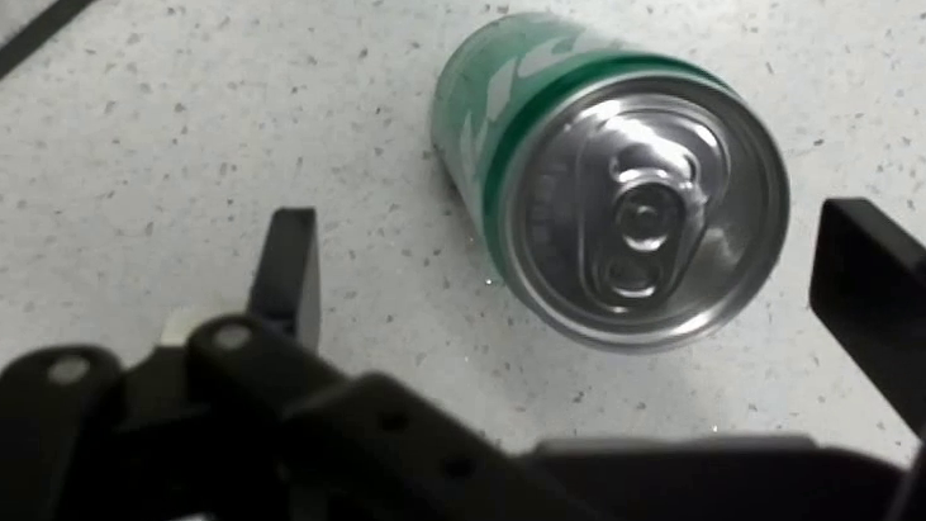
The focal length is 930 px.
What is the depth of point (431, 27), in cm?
27.4
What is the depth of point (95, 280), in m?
0.279
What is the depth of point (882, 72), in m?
0.294
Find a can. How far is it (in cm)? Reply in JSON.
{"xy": [612, 159], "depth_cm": 17.8}
